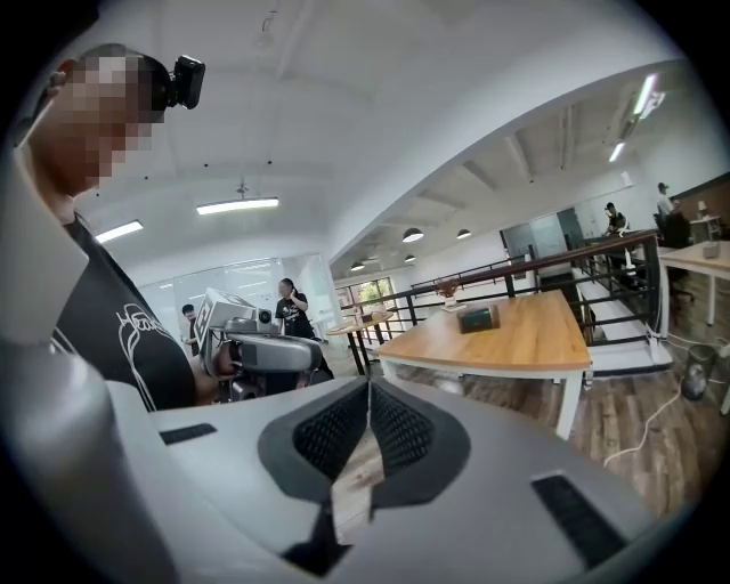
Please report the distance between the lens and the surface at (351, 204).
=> 3.03 m.
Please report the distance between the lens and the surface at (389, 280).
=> 7.74 m.
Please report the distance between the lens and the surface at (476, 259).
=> 6.07 m.
